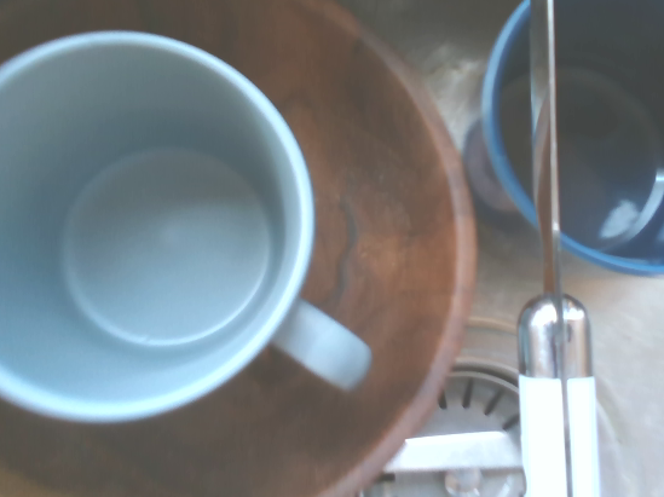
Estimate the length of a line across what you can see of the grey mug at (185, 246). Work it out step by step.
True span ≈ 8.8 cm
Edge pixels: (185, 44), (185, 403)
Apparent span = 403 - 44 = 359 px
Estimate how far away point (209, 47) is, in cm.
26.7
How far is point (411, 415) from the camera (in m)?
0.222
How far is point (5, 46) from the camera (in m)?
0.247
